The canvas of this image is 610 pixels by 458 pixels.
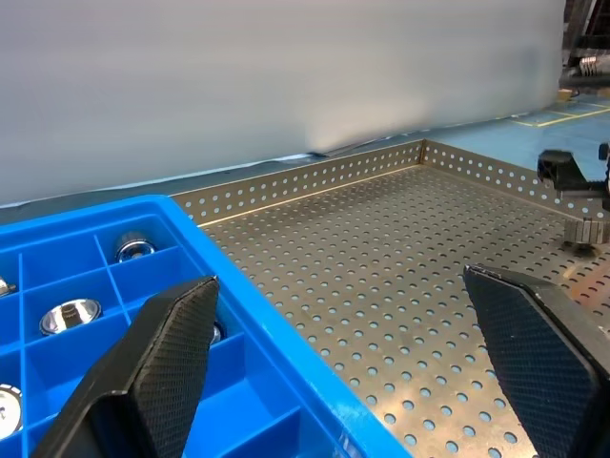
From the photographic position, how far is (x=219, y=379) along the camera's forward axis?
0.216 m

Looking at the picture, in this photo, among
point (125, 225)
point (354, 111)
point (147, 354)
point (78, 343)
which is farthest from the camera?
point (354, 111)

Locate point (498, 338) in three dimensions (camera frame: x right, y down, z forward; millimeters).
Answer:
(46, 26, 89)

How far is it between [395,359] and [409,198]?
28.6 cm

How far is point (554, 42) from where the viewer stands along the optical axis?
0.907m

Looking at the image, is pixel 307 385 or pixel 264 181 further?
pixel 264 181

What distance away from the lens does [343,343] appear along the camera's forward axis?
0.275m

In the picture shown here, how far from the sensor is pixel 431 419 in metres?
0.221

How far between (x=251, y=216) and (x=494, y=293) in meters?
0.376

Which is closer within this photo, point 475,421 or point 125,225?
point 475,421

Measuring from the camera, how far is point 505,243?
0.406m

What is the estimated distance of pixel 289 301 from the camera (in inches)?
12.29

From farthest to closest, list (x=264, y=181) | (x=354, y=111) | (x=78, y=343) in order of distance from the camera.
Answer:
(x=354, y=111) > (x=264, y=181) > (x=78, y=343)

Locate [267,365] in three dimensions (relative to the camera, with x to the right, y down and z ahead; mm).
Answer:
(-20, 71, 196)

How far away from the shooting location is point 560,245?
0.398 metres

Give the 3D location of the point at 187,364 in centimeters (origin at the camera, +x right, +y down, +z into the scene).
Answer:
(-2.5, 2.9, 8.0)

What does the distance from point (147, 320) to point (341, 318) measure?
236 millimetres

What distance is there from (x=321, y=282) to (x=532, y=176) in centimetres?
33.9

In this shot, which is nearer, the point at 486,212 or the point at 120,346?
the point at 120,346

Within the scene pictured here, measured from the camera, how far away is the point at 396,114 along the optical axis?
0.711m

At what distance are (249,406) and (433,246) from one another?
259 mm

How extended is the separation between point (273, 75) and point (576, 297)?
1.508ft

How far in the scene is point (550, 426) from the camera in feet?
0.230
